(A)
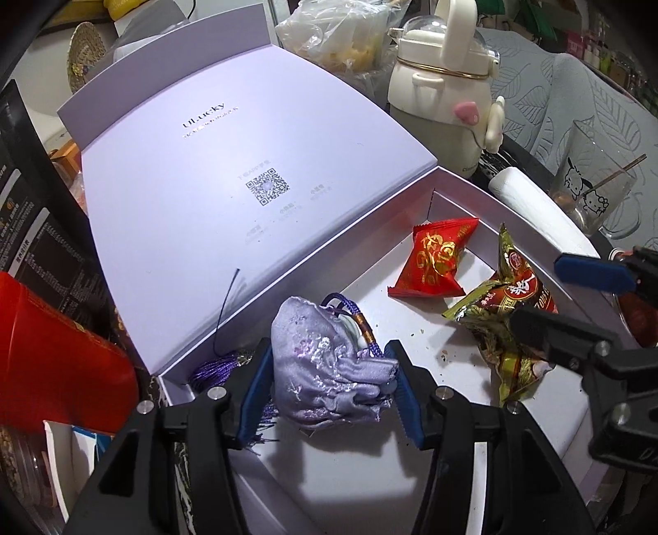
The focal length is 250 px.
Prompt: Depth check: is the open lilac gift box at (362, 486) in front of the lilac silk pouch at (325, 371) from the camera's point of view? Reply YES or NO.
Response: NO.

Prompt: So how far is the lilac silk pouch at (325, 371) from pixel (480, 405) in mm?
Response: Approximately 56 mm.

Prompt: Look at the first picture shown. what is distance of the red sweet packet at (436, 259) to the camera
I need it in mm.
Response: Approximately 140 mm.

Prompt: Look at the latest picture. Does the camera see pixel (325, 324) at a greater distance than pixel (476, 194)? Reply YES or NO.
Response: NO.

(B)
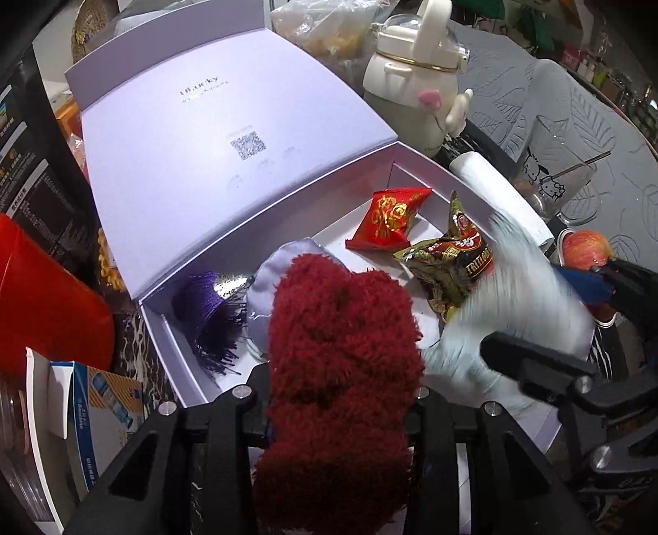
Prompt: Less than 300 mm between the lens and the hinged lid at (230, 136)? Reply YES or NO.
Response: YES.

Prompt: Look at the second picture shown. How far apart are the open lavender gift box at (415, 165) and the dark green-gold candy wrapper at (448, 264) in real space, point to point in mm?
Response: Approximately 94 mm.

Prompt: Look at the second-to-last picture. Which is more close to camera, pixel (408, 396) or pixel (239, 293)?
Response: Pixel (408, 396).

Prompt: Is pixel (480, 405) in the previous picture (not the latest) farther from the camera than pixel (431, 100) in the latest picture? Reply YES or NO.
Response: NO.

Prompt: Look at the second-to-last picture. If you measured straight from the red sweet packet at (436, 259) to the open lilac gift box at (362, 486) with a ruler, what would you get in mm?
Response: Approximately 141 mm.

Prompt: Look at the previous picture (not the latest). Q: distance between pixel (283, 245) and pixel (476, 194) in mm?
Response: Approximately 129 mm.

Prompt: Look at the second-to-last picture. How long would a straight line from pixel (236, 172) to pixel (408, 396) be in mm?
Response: Approximately 140 mm.

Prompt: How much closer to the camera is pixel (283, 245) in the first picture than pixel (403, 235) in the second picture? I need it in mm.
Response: 40 mm.

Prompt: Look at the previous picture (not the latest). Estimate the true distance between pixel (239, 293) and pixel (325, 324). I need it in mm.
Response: Approximately 48 mm.

